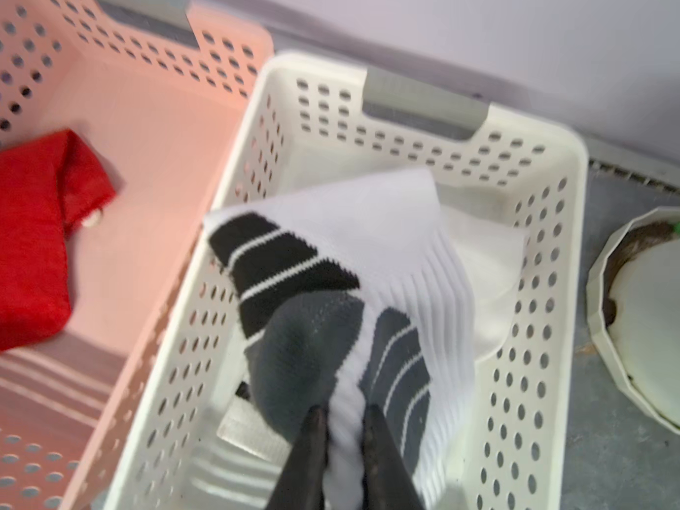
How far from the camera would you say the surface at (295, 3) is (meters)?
0.265
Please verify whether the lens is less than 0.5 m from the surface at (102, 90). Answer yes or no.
yes
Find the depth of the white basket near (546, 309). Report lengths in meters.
0.205
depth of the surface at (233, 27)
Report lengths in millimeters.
207
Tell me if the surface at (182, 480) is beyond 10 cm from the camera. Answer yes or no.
yes
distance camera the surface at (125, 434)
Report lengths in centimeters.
18.1
